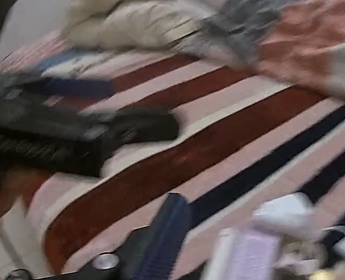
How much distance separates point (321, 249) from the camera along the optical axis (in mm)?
273

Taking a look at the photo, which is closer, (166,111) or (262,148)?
(166,111)

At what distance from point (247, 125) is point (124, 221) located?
0.760ft

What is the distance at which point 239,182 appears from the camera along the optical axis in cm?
37.7

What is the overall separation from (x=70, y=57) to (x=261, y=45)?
500 mm

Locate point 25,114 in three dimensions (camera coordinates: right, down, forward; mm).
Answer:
(-68, -10, 135)

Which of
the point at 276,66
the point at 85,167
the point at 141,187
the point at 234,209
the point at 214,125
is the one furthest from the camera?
the point at 276,66

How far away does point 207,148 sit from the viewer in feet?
1.438

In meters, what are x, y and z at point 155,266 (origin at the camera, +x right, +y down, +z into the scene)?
(-0.007, 0.039, 0.094)

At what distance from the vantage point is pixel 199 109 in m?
0.516

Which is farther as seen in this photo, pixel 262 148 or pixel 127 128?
pixel 262 148

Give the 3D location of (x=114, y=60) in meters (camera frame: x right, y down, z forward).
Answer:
(-0.143, -0.183, 0.738)

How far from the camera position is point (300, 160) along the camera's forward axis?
0.389 metres

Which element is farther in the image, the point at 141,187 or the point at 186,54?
the point at 186,54

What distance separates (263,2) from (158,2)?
0.249 metres

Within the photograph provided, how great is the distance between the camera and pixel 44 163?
0.134 metres

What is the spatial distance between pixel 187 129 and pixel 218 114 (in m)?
0.059

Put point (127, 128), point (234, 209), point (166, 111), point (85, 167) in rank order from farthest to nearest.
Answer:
1. point (234, 209)
2. point (166, 111)
3. point (127, 128)
4. point (85, 167)

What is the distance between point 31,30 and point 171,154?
197.8 cm

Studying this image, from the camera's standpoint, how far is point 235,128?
0.463 meters

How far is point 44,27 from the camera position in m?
2.011

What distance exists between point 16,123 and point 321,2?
563mm

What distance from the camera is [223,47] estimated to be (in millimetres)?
647
